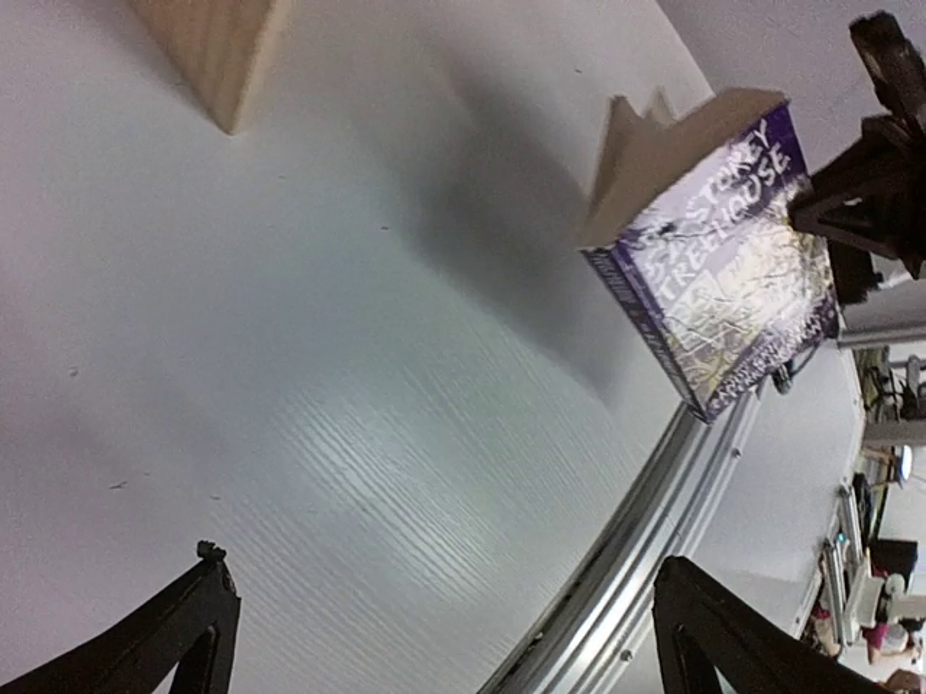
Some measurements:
Q: Tell me which way, left or right, the TCP should go for the purple paperback. Use a full sentence.
A: The side of the gripper that the purple paperback is on is the right.
Q: How much reach is still needed along the approach axis to get level with the purple paperback? Use a full sentence.
A: The forward distance from the fingertips along the gripper's pointing direction to the purple paperback is 0.160 m.
